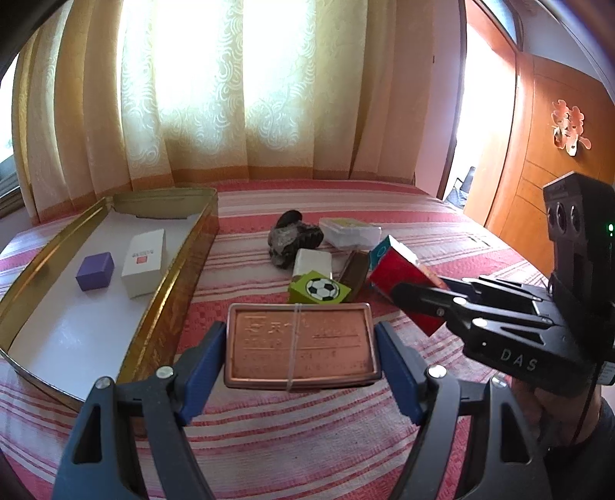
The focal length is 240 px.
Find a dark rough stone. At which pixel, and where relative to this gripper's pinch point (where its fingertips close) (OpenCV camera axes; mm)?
[294,240], offset (-6, -58, 113)

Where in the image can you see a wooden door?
[557, 154]

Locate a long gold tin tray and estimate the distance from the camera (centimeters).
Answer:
[181,277], 16.6 centimeters

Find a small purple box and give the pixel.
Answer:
(95, 271)

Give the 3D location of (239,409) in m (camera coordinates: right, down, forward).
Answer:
(-0.038, 0.091, 0.122)

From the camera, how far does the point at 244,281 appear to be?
22.5 cm

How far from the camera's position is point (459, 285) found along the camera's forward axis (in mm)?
141

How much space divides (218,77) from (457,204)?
4.110 meters

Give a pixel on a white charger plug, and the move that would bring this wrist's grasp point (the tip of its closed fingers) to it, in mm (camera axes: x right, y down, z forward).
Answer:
(312, 262), offset (12, -35, 96)

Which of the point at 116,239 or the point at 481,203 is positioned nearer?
the point at 116,239

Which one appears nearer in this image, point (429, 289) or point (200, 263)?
point (429, 289)

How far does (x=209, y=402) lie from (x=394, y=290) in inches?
5.62

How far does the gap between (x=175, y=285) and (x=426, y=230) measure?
1.319 feet

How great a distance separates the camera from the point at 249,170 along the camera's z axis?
482 mm

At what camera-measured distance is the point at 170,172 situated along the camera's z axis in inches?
15.72

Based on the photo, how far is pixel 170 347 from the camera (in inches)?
5.55

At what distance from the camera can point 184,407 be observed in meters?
0.059

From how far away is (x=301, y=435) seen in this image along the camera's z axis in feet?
0.372

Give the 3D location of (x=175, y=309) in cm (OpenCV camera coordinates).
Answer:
(-9.3, 3.4, 15.4)

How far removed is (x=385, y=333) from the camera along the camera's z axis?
0.330 feet

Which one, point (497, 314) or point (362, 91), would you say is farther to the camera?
point (362, 91)

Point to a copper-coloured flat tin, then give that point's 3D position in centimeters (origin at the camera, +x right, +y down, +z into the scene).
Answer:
(300, 344), at (0.0, 3.8, 10.4)

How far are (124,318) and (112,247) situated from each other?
0.133 m
